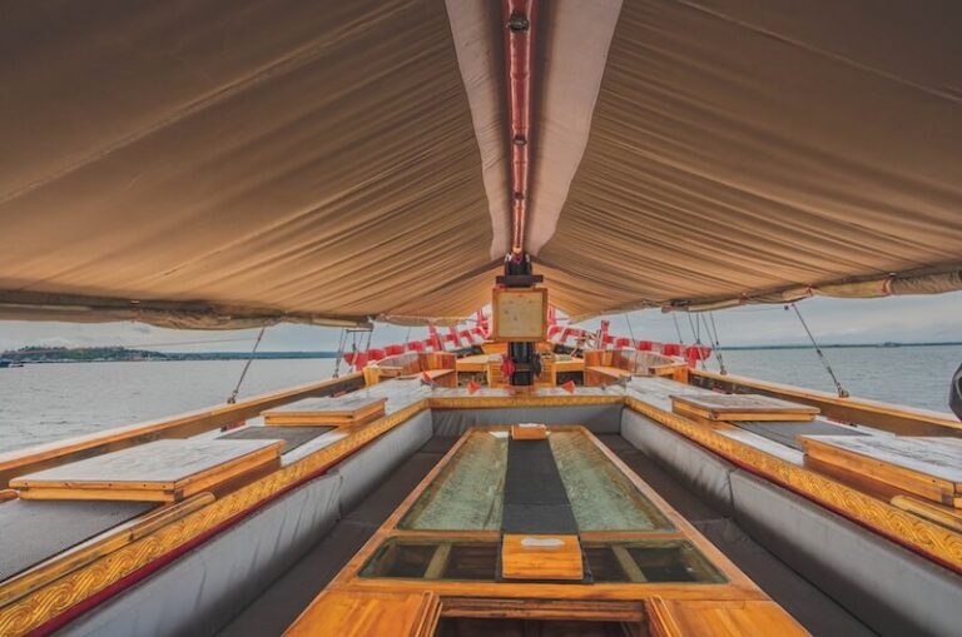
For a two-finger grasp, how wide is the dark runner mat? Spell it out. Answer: Twenty-nine centimetres
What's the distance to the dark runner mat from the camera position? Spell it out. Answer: Two hundred twenty-two centimetres
